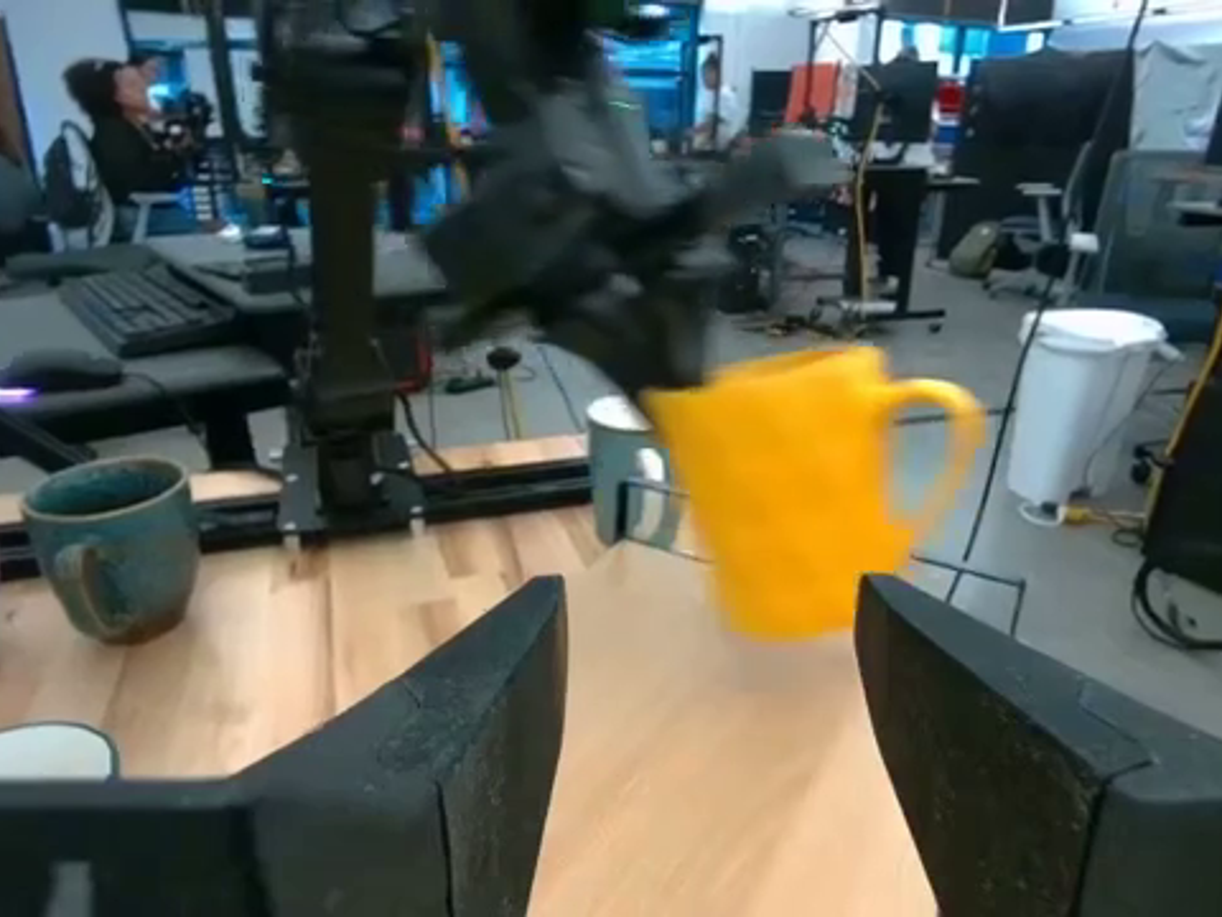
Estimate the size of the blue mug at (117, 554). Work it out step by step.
True size ≈ 13.1 cm
Opposite edges: (97, 461), (137, 640)
Apparent size = √((137 - 97)² + (640 - 461)²) = 183 px
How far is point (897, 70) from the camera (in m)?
4.522
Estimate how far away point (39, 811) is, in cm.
3.3
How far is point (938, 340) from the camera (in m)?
4.749
